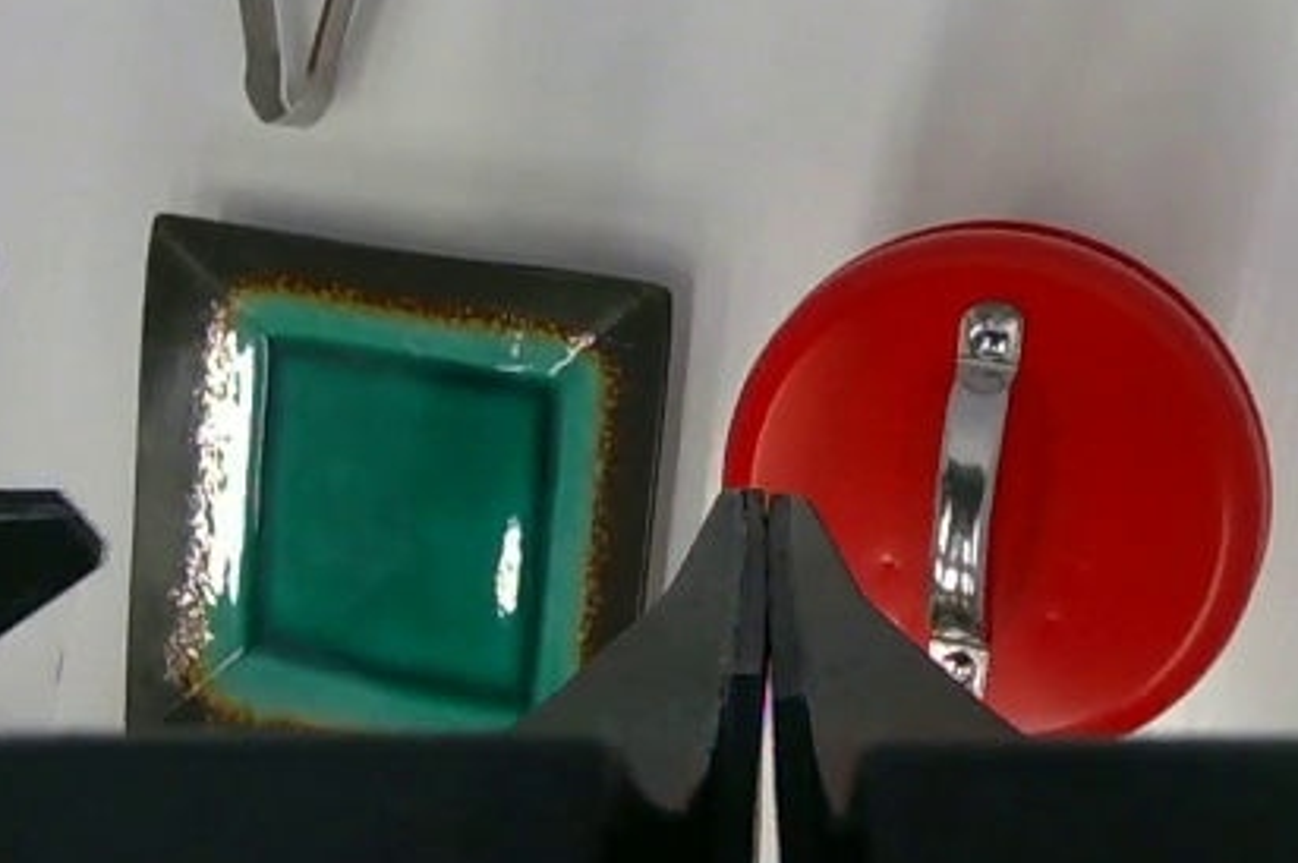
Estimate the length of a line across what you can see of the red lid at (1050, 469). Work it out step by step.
Real size ≈ 10.0 cm
Opposite edges: (827, 282), (1234, 625)
Apparent size = √((1234 − 827)² + (625 − 282)²) = 532 px
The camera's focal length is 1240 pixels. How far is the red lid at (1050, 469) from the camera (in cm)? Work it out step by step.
Depth = focal length × real size ÷ apparent size = 1240 × 10.0 ÷ 532 = 23.3 cm
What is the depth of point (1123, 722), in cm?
23.2
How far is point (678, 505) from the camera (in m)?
0.43
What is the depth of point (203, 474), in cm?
46.0
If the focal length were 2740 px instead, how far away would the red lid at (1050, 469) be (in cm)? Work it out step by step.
Depth = focal length × real size ÷ apparent size = 2740 × 10.0 ÷ 532 = 51.5 cm
